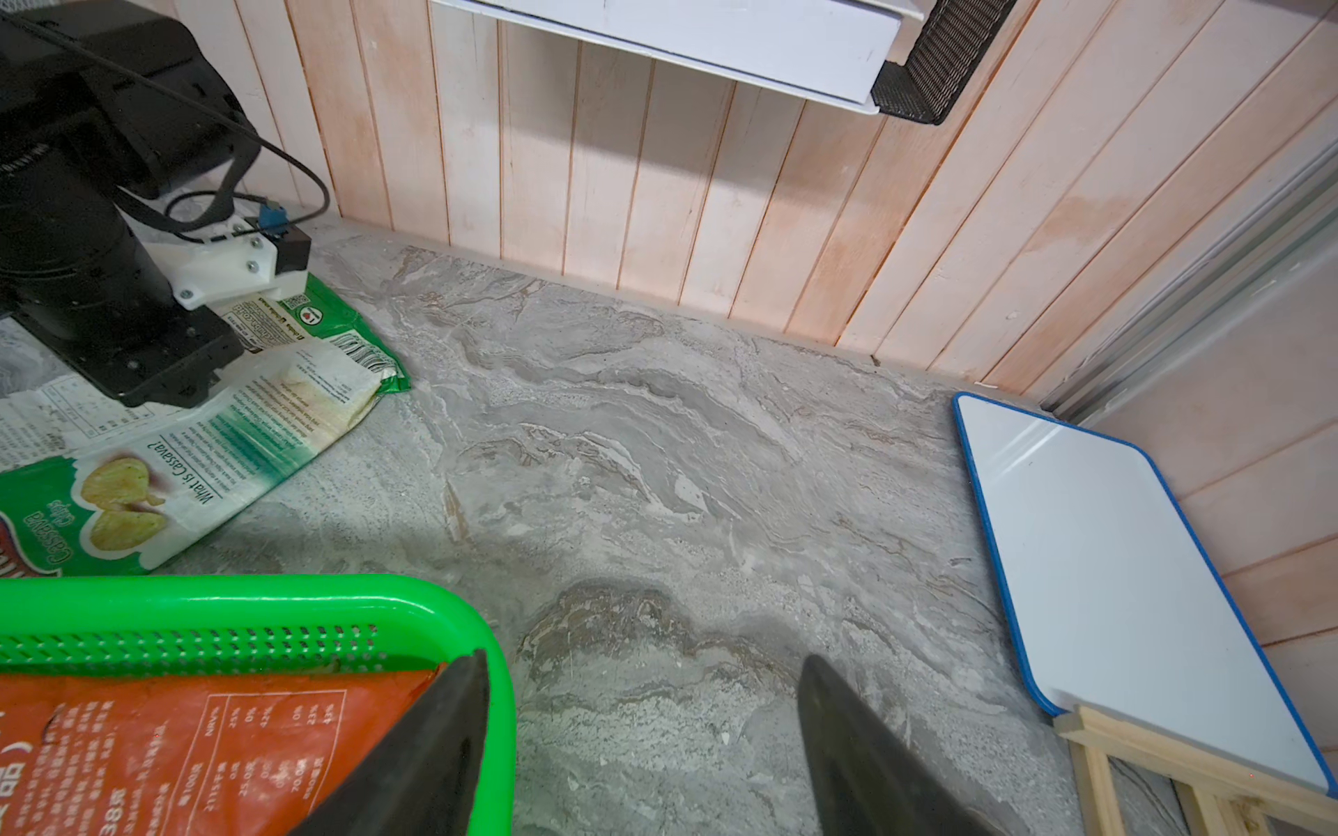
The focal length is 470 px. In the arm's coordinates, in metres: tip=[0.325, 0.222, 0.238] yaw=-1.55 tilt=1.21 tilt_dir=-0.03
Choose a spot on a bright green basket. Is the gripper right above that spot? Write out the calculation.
Bright green basket: pixel (248, 622)
Going straight down, the gripper lands at: (587, 803)
Gap right in the image ≈ -0.161 m
Gap up in the image ≈ 0.049 m
Image right, in the arm's axes = (cos(yaw), sin(yaw)) = (cos(-1.55), sin(-1.55)) = (0.021, -1.000)
Image up, in the arm's axes = (-sin(yaw), cos(yaw)) = (1.000, 0.021)
Move = gap right × image right + gap up × image up = -0.161 × (0.021, -1.000) + 0.049 × (1.000, 0.021) = (0.046, 0.162) m
New position = tip + move = (0.325, 0.222) + (0.046, 0.162) = (0.371, 0.384) m
Distance to move = √(0.046² + 0.162²) = 0.168 m
Lined up (within 0.02 m)? 0.168 ≥ 0.02, so no
